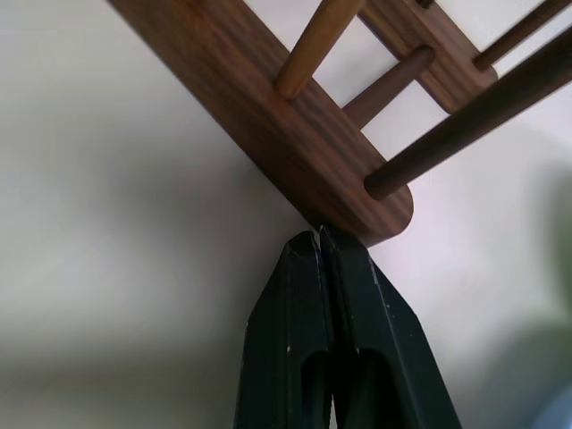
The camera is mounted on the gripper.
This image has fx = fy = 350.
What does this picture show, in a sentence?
It shows a close-up of a black gripper at the end of a brown wooden rack-like frame with round pegs, on a whitish surface.
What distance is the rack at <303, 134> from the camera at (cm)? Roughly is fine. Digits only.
9
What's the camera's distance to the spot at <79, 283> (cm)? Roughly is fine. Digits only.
8
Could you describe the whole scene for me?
A dark two-fingered gripper reaches up from the bottom of the view toward the rounded end of a brown wooden bar. The bar is part of a wooden rack-like object with round dowels, resting against a pale, plain surface. At the right edge there are blurry patches of green and blue.
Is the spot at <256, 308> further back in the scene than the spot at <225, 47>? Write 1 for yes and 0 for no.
0
